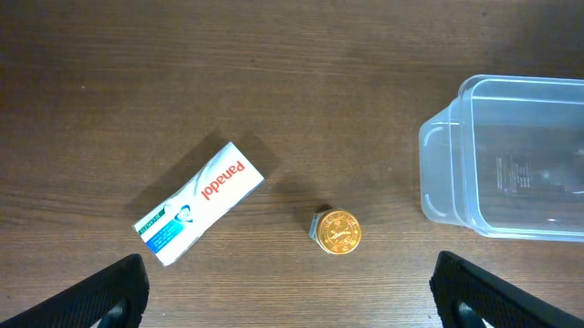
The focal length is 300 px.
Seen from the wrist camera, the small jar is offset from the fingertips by 3.8 centimetres right.
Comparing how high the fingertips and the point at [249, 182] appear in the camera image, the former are lower.
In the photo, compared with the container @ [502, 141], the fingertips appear lower.
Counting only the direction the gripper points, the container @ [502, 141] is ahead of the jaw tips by 24.7 centimetres.
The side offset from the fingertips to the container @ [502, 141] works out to 24.2 centimetres right.
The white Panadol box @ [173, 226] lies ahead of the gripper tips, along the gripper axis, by 14.7 centimetres.
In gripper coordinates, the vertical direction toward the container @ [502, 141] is down.
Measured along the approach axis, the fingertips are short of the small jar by 13.9 centimetres.
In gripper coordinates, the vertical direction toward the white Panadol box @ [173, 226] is down.
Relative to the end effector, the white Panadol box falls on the left.
